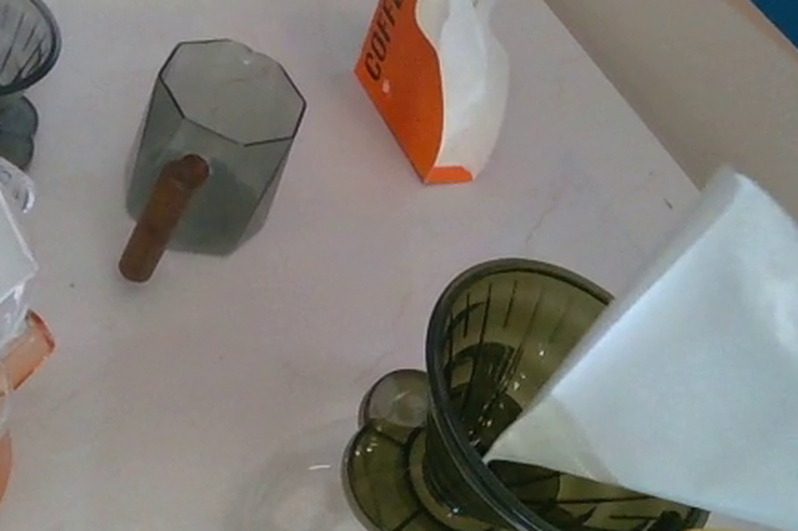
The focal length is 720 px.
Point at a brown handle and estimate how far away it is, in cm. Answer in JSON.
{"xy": [182, 175], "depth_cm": 34.3}
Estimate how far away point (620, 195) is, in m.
0.65
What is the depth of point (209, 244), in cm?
43.4
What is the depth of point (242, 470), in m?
0.37
